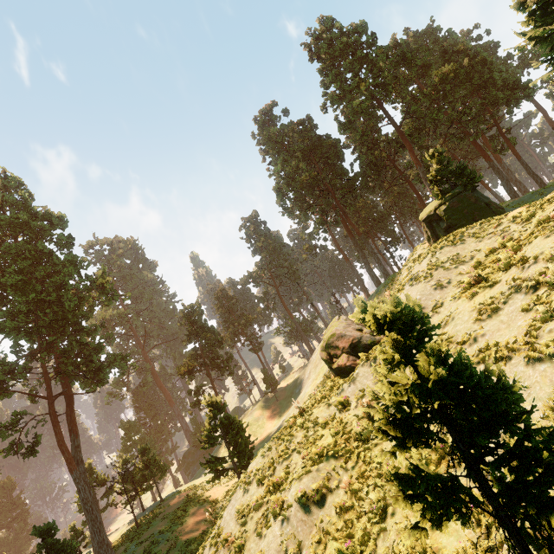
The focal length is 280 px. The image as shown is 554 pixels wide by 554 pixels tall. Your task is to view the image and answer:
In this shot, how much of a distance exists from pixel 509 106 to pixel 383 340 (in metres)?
39.0

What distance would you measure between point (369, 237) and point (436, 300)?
45474mm

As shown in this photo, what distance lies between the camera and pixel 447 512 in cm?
256

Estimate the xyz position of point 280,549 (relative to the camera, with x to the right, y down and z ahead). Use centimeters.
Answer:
(9, 775, 788)

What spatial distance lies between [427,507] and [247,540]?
34.2 feet

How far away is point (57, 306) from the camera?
88.5 feet

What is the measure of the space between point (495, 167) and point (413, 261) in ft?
80.3

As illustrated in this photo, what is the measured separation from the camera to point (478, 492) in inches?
194

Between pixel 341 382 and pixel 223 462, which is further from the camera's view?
pixel 223 462

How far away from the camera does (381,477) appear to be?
736 cm

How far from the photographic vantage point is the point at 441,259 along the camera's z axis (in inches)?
541

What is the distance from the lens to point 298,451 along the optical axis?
433 inches

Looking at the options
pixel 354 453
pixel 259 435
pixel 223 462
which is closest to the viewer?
pixel 354 453

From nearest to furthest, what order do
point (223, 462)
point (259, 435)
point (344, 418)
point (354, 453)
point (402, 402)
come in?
point (402, 402) < point (354, 453) < point (344, 418) < point (223, 462) < point (259, 435)

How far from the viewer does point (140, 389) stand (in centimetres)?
5812

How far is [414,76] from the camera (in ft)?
104

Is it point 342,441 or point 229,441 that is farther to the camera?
point 229,441

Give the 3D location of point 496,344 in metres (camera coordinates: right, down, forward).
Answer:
(5.91, 1.83, 7.46)

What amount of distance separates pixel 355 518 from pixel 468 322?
6589 millimetres

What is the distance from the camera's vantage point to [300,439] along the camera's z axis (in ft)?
37.9

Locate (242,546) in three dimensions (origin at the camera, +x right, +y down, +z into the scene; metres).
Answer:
(-1.18, 9.33, 9.59)

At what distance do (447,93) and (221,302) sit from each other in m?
49.1
